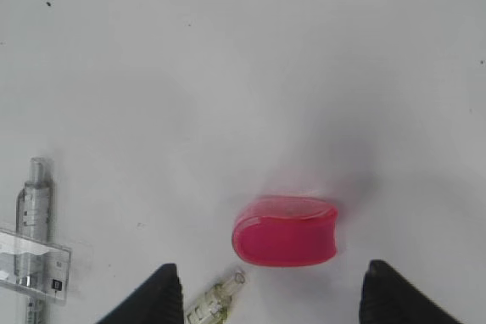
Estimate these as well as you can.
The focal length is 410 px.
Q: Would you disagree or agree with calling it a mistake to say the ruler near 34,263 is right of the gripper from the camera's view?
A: agree
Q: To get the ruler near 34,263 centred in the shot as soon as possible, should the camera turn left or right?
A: left
